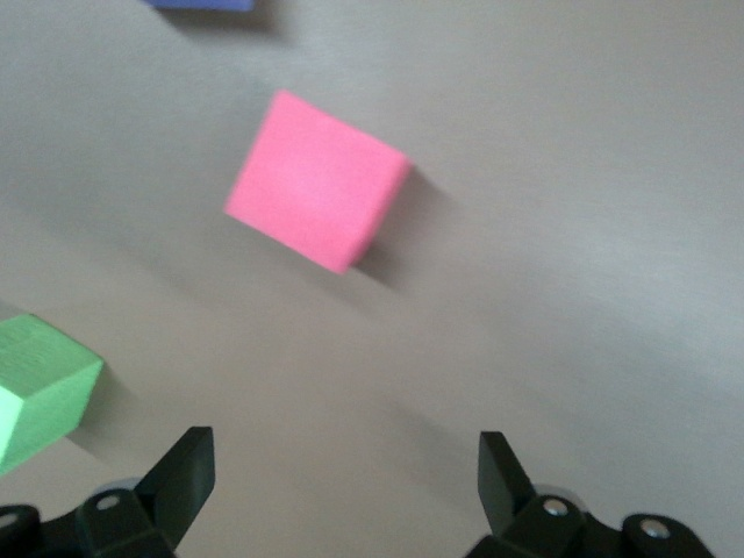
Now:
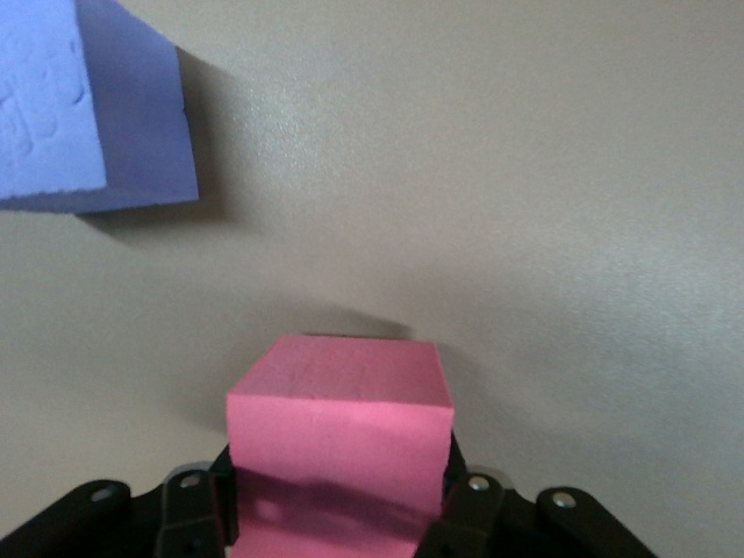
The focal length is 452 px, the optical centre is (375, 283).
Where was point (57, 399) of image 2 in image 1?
[115, 158]
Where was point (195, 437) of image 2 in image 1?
[215, 207]
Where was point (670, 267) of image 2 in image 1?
[602, 130]
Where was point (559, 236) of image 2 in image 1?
[521, 89]
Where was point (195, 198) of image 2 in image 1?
[249, 9]
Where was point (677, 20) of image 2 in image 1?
out of view
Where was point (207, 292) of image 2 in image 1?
[244, 89]
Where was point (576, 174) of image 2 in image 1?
[544, 40]
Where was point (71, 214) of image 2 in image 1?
[149, 7]
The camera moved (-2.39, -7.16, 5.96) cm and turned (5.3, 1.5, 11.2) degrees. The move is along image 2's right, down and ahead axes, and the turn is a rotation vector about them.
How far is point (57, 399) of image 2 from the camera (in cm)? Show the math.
Same point in image 1: (115, 158)
Lens distortion: small
Without the rotation = (115, 158) rotated by (-5.3, -1.5, -11.2) degrees = (88, 254)
Disparity in y = 254 - 399 = -145 px
Pixels from centre = 254 - 283 = -29 px
Depth = (focal length * move down - pixels from centre * move ahead) / disparity = (452 * (-7.16) - (-29) * 5.96) / (-145) = (-3236.32 - (-172.84)) / (-145) = -3063.48 / (-145) = 21.1 cm
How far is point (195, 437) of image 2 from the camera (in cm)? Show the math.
Same point in image 1: (215, 207)
Lens distortion: small
Without the rotation = (215, 207) rotated by (-5.3, -1.5, -11.2) degrees = (195, 282)
Disparity in y = 282 - 437 = -155 px
Pixels from centre = 282 - 283 = -1 px
Depth = (focal length * move down - pixels from centre * move ahead) / disparity = (452 * (-7.16) - (-1) * 5.96) / (-155) = (-3236.32 - (-5.96)) / (-155) = -3230.36 / (-155) = 20.8 cm
